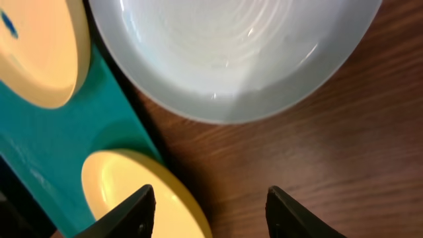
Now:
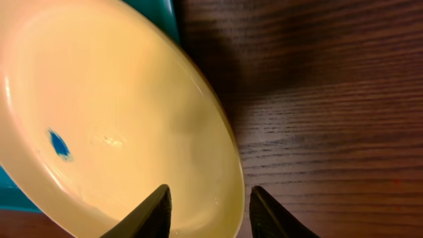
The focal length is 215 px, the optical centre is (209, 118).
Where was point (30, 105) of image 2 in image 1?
[111, 195]
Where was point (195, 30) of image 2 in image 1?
[172, 151]
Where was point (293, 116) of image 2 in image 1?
[234, 184]
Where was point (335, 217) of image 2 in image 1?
out of view
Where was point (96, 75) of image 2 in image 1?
[136, 177]
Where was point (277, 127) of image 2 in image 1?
[230, 192]
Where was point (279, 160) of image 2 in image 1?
[241, 211]
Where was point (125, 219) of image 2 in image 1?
on the gripper
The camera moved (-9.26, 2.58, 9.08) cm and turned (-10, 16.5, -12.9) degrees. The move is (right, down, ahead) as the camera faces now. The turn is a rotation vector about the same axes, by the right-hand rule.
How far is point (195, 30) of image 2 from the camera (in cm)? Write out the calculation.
Same point in image 1: (172, 151)
Lens distortion: small
With the camera's turn undone = (172, 151) rotated by (10, -16.5, 12.9) degrees = (101, 97)
Parallax in x = 101 - 195 = -94 px
Pixels from centre = 101 - 209 = -108 px
Depth = (focal length · move right - pixels from centre · move ahead) / parallax = (215 · (-9.26) - (-108) · 9.08) / (-94) = (-1990.9 - (-980.64)) / (-94) = -1010.26 / (-94) = 10.7 cm
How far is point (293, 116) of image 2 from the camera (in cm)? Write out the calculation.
Same point in image 1: (234, 184)
Lens distortion: small
With the camera's turn undone = (234, 184) rotated by (10, -16.5, 12.9) degrees = (161, 142)
Parallax in x = 161 - 293 = -132 px
Pixels from centre = 161 - 209 = -48 px
Depth = (focal length · move right - pixels from centre · move ahead) / parallax = (215 · (-9.26) - (-48) · 9.08) / (-132) = (-1990.9 - (-435.84)) / (-132) = -1555.06 / (-132) = 11.8 cm
